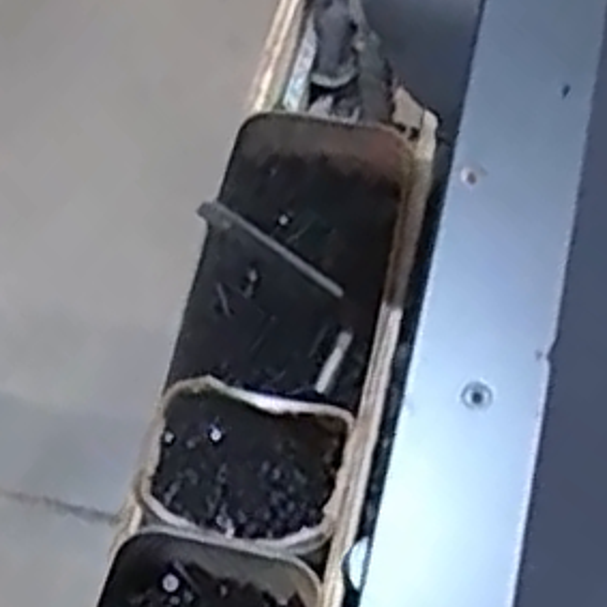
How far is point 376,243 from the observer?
90.3 centimetres

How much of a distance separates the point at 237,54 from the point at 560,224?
122.2 centimetres

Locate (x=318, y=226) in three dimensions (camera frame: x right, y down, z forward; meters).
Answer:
(0.010, -0.053, 0.920)

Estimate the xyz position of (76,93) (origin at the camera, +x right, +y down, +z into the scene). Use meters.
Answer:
(-0.304, -0.280, 1.782)

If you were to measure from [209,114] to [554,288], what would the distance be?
125.0 centimetres

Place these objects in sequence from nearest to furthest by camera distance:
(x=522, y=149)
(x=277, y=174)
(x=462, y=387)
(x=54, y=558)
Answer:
(x=462, y=387), (x=522, y=149), (x=277, y=174), (x=54, y=558)

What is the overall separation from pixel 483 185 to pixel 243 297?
1.060ft

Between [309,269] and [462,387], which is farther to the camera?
[309,269]

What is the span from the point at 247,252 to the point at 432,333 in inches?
13.90

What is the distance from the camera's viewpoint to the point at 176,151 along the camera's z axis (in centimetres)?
175.2

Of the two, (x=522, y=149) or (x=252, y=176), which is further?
(x=252, y=176)

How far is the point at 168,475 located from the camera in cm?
81.9

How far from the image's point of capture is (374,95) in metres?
1.061

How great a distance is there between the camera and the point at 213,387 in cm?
82.0

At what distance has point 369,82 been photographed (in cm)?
105.9

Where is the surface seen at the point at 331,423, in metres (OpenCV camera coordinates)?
(0.017, 0.074, 0.813)

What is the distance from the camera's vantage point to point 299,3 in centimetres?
104.0

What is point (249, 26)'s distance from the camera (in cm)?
174.1

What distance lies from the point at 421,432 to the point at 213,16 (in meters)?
1.319

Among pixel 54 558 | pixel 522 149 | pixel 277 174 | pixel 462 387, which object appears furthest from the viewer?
pixel 54 558

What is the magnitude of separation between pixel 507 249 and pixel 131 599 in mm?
342

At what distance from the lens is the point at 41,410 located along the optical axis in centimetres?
151.9

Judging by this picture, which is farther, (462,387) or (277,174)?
(277,174)
